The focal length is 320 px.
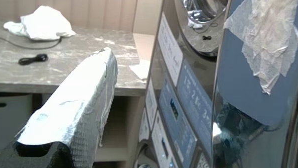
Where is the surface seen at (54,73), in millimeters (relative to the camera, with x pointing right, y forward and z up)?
(-343, 1290, 43)

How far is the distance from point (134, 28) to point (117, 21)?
86 mm

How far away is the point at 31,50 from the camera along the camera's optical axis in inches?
55.36

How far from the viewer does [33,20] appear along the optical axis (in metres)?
1.514

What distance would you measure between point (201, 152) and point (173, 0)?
0.417 metres

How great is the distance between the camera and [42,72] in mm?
1280

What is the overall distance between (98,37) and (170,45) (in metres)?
0.811

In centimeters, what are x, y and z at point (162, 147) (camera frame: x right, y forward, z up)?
(4.0, 88.4, -16.9)

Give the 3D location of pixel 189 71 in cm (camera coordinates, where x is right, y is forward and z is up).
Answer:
(8.8, 69.1, 2.7)

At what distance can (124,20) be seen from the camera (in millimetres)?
1672

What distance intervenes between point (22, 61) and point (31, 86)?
0.474ft

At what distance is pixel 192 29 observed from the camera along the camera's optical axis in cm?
67.7

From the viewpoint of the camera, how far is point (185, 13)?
716 mm

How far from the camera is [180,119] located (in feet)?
2.419

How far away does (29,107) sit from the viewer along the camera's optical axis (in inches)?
53.96

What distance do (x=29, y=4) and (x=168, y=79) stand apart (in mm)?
1001

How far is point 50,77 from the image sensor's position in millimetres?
1261
